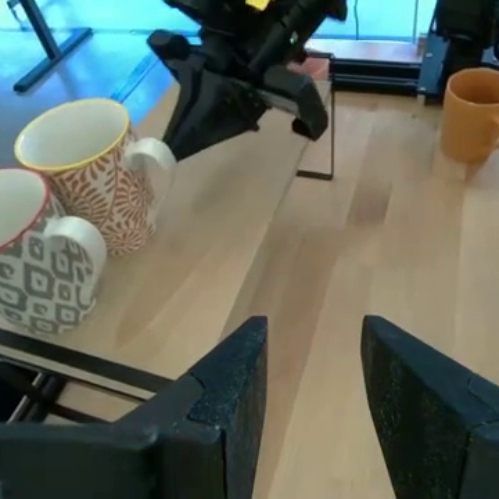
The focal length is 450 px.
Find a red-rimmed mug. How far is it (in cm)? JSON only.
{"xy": [20, 254], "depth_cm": 26.6}
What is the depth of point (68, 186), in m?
0.308
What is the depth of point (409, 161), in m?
0.653
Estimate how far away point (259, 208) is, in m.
0.407
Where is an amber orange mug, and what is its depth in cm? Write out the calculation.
Pixel: (481, 89)
Opposite edges: (469, 163), (486, 69)
Apparent span = √((486 - 469)² + (163 - 69)²) = 96 px
Real span ≈ 12.7 cm
Distance from the camera = focal length · real span / apparent span = 450 · 12.7 / 96 = 59.5 cm
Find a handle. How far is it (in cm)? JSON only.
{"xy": [68, 228], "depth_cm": 27.9}
